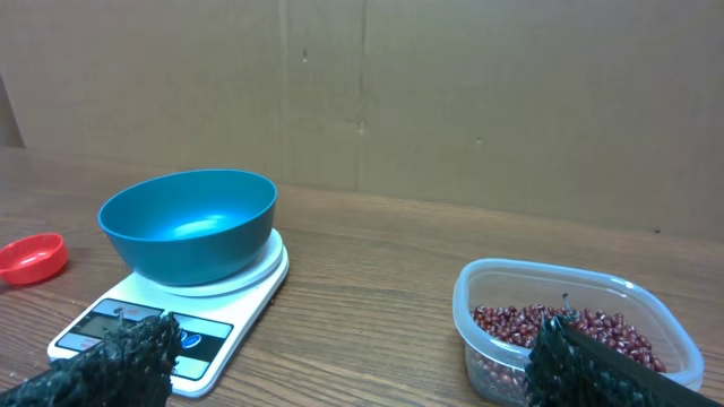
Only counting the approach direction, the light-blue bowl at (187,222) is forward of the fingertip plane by 31.4 cm.
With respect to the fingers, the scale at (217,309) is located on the left.
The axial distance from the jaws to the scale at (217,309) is 19.5 cm.
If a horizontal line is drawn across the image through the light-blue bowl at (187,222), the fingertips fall below it.
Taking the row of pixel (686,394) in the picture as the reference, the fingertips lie above it.
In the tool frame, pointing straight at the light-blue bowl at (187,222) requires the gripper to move down.
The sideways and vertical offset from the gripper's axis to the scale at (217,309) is 13.2 cm left and 16.0 cm down.
